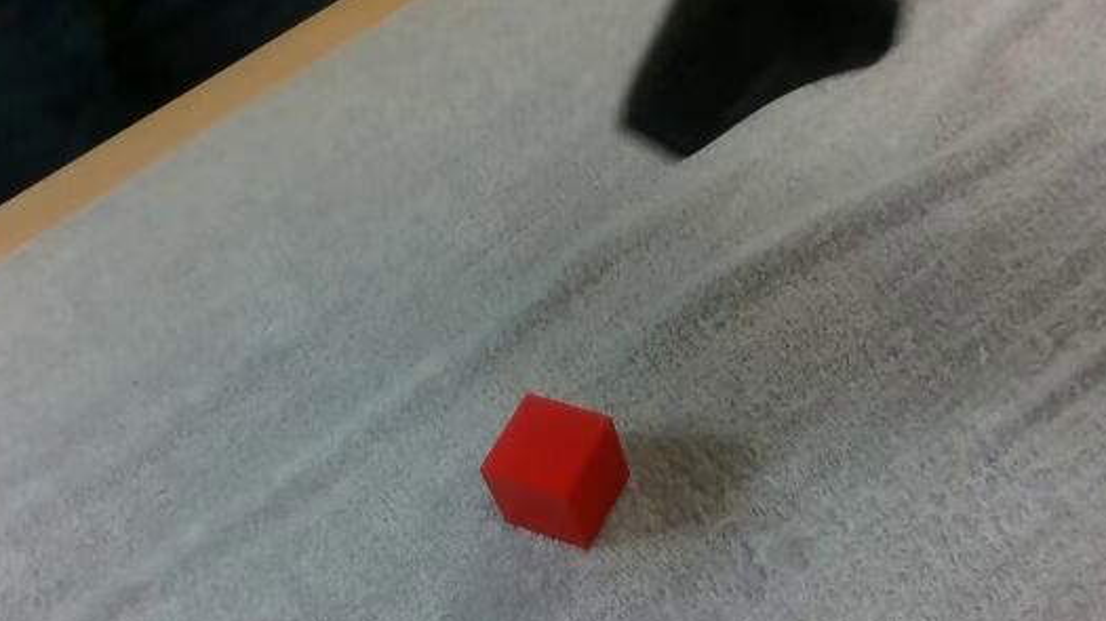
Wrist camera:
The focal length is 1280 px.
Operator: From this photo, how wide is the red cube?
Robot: 2.1 inches.
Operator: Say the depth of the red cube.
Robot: 18.9 inches.
